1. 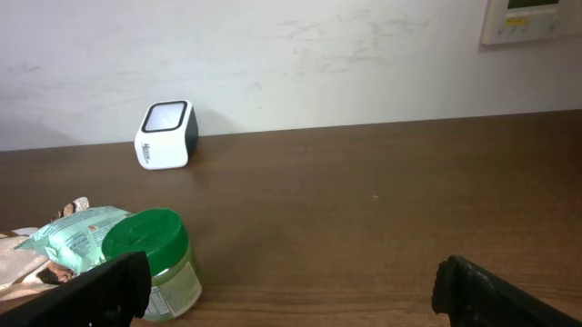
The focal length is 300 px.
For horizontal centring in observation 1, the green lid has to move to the right.
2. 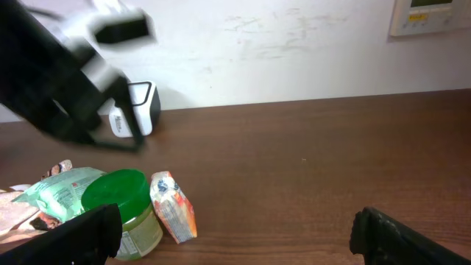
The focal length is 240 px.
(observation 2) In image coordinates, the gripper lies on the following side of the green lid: right.
